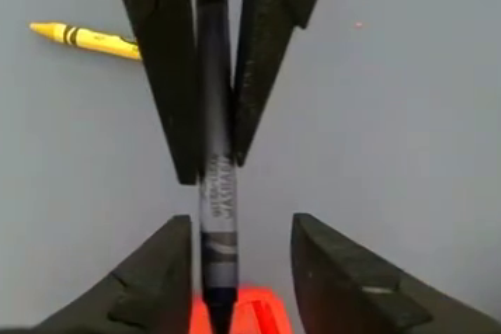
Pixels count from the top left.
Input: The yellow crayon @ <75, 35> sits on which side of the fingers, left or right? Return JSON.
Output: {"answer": "left"}
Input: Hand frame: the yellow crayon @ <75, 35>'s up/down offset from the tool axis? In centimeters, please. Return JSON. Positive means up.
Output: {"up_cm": 3.5}
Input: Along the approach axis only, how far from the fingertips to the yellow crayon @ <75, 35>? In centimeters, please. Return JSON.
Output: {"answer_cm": 12.6}
